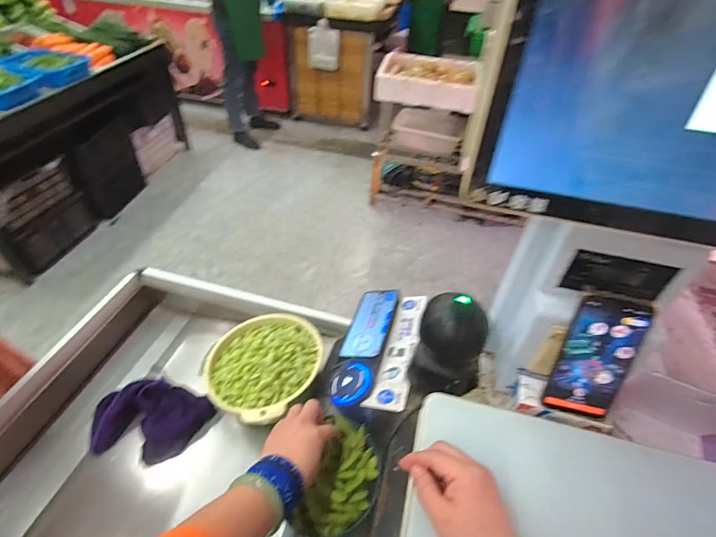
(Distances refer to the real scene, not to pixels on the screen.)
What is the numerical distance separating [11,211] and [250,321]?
1.746m

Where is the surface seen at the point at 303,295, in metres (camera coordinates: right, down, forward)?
(-0.299, 0.148, 2.193)

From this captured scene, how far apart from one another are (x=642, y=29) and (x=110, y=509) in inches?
34.23

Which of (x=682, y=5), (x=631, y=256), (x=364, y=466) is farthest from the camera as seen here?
(x=364, y=466)

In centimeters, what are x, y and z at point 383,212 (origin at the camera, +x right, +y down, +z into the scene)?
(16.6, -37.3, 265.0)

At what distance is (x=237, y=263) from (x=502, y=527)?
2108 millimetres

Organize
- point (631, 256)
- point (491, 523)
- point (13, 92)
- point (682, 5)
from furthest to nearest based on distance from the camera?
point (13, 92), point (631, 256), point (491, 523), point (682, 5)

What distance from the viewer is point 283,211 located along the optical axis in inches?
102.14

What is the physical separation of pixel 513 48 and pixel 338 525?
1.815ft

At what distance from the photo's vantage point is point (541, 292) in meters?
0.476

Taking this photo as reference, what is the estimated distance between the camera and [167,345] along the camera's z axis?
858mm

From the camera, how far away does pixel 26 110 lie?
1.833 meters

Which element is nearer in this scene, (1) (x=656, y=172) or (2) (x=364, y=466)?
(1) (x=656, y=172)

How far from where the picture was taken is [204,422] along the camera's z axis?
2.266 feet

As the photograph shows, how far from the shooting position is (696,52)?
287 mm

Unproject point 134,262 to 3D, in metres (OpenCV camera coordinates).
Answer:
(-1.140, -0.031, 2.035)

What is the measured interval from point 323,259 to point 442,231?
79.1 centimetres

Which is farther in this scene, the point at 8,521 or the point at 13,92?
the point at 13,92

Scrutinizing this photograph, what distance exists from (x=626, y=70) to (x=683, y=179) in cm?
10.5

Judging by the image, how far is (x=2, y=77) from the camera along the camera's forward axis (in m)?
1.650

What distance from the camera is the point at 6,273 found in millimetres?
1871

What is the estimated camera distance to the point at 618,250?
42.0 cm

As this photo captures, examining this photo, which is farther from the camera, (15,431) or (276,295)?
(276,295)
